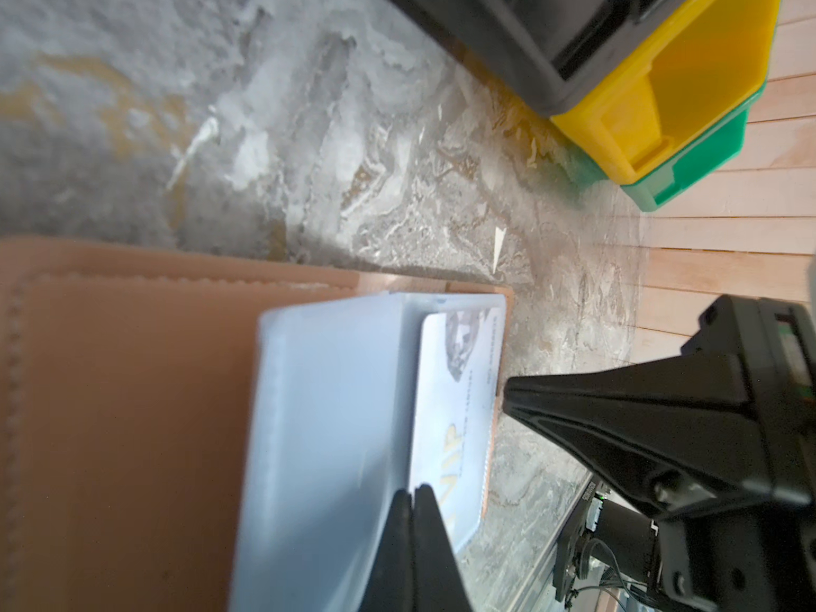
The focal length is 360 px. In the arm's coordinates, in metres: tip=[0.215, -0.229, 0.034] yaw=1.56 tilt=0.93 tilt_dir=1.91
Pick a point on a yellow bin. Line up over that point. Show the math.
Yellow bin: pixel (695, 68)
Spot straight below the gripper: (389, 489)
Error right in the picture ≈ 0.170 m
Error up in the picture ≈ 0.140 m
Picture right, in the arm's axes = (cos(yaw), sin(yaw)) = (cos(1.56), sin(1.56)) = (0.011, 1.000)
Picture up, in the arm's axes = (-sin(yaw), cos(yaw)) = (-1.000, 0.011)
Move = error right · picture right + error up · picture up = 0.170 · (0.011, 1.000) + 0.140 · (-1.000, 0.011) = (-0.138, 0.172) m
Target = tip + move = (0.215, -0.229) + (-0.138, 0.172) = (0.077, -0.057) m
Length of the move = √((-0.138)² + 0.172²) = 0.221 m
Lined up already (within 0.02 m)? 0.221 ≥ 0.02, so no
